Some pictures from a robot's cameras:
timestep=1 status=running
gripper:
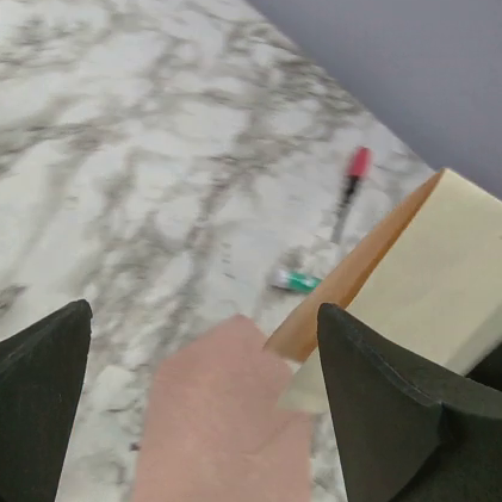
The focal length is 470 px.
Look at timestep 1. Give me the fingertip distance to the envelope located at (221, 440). 30.9 centimeters
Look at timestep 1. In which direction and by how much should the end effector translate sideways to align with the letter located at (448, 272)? Right: 9.5 centimeters
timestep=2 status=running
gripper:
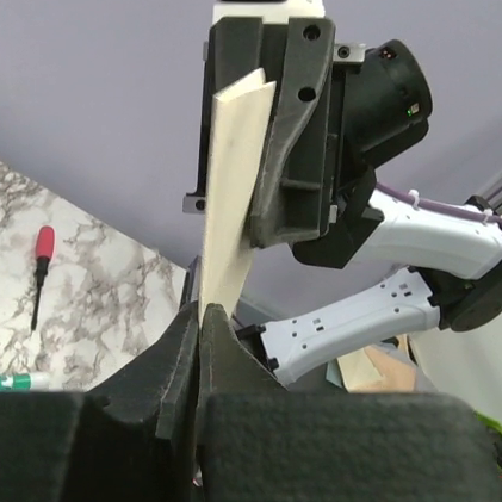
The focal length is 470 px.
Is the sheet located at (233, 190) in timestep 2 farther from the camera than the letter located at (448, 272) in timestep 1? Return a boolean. False
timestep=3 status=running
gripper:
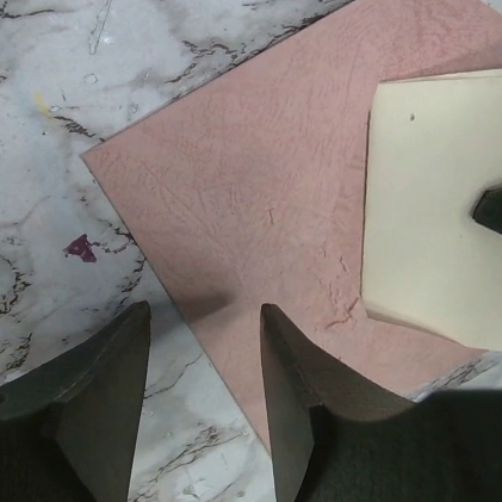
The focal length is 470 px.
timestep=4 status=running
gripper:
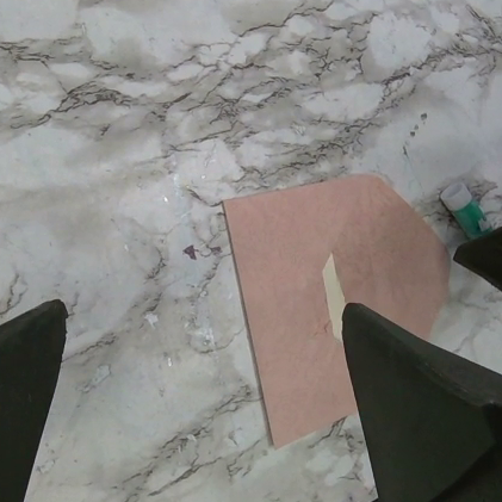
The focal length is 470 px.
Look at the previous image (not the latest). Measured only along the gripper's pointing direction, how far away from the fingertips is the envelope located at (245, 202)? 2.9 centimeters
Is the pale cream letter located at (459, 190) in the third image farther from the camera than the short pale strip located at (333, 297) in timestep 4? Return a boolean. False
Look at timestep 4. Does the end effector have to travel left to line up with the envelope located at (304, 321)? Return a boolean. False
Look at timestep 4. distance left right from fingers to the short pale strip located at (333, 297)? Right: 8.2 centimeters
